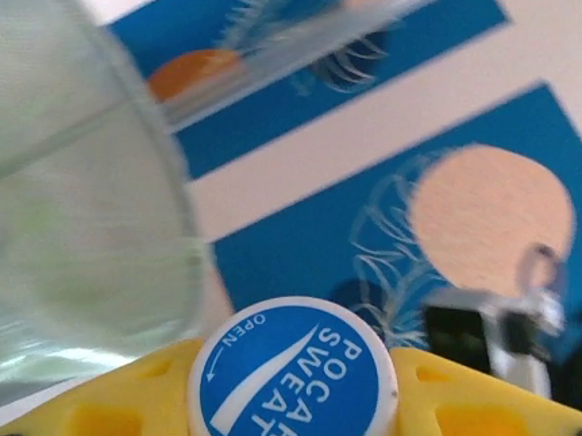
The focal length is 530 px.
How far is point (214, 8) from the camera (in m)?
0.735
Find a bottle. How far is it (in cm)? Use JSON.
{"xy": [295, 388], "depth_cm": 7.3}
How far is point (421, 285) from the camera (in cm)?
82.3
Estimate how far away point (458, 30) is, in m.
0.875
